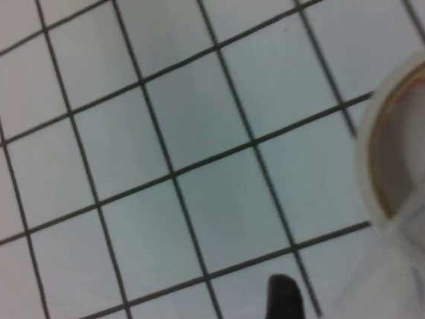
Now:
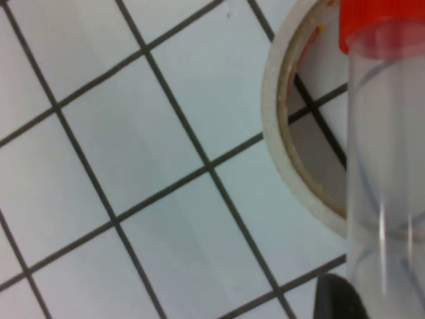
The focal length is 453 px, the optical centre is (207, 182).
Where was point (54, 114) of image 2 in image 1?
[139, 87]
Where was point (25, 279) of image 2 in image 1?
[94, 211]
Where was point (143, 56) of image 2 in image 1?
[214, 52]
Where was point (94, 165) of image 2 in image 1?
[163, 130]
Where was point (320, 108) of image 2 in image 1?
[347, 109]
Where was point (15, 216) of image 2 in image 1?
[95, 161]
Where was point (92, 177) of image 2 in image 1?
[160, 139]
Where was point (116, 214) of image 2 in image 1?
[175, 170]
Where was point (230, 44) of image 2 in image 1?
[285, 50]
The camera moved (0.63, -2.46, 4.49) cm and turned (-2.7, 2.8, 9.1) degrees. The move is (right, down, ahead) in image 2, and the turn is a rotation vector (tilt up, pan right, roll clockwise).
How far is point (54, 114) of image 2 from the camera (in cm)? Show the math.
Same point in image 1: (139, 87)
Lens distortion: small
Without the rotation = (139, 87) rotated by (2.7, -2.8, -9.1) degrees = (99, 78)
Disparity in x = 99 - 54 = 45 px
Pixels from centre = 99 - 207 = -108 px
Depth = (focal length * move right - pixels from centre * move ahead) / disparity = (453 * 0.63 - (-108) * 4.49) / 45 = (285.39 - (-484.92)) / 45 = 770.31 / 45 = 17.1 cm
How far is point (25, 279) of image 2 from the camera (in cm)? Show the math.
Same point in image 1: (94, 211)
Lens distortion: small
Without the rotation = (94, 211) rotated by (2.7, -2.8, -9.1) degrees = (75, 209)
Disparity in y = 209 - 279 = -70 px
Pixels from centre = 209 - 182 = 27 px
Depth = (focal length * move down - pixels from centre * move ahead) / disparity = (453 * (-2.46) - 27 * 4.49) / (-70) = (-1114.38 - 121.23) / (-70) = -1235.61 / (-70) = 17.7 cm
